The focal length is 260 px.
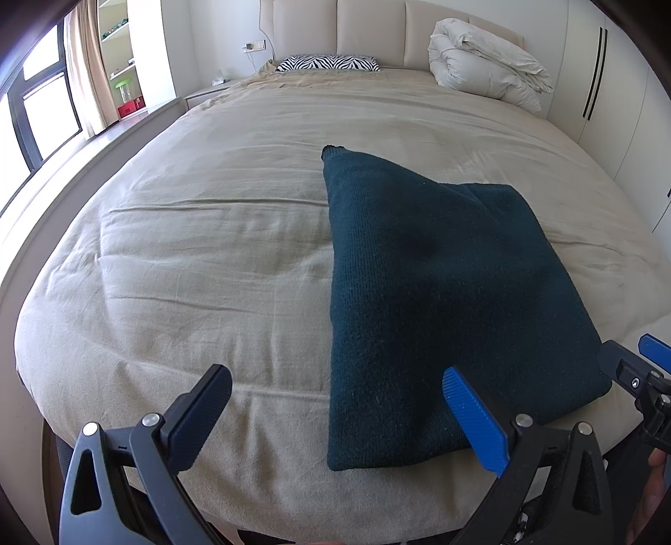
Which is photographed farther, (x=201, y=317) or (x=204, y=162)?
(x=204, y=162)

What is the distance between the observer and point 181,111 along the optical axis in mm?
1422

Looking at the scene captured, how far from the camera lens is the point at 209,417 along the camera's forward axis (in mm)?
85

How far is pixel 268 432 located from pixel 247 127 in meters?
0.539

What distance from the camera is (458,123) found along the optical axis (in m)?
0.510

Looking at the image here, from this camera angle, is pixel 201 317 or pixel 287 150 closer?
pixel 201 317

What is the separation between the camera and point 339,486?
11.7 centimetres

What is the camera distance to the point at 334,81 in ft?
2.738

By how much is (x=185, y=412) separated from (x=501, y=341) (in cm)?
17.5

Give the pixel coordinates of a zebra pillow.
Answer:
[329,64]

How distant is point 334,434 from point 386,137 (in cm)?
45.1

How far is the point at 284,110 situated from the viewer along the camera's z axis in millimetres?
507

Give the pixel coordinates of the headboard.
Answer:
(369,29)

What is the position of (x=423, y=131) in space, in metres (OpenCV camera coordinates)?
(0.181, -0.324, 0.436)

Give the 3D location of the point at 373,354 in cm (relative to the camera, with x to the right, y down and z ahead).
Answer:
(2.1, 3.4, 13.5)

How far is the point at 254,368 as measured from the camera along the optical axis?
0.526ft

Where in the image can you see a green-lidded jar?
[124,90]

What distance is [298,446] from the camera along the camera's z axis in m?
0.132

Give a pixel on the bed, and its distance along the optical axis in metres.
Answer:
(201, 260), 0.214 metres

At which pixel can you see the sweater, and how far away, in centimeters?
(440, 293), 15.4 centimeters

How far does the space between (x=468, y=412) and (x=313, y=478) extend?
0.096 metres

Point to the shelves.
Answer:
(122,50)
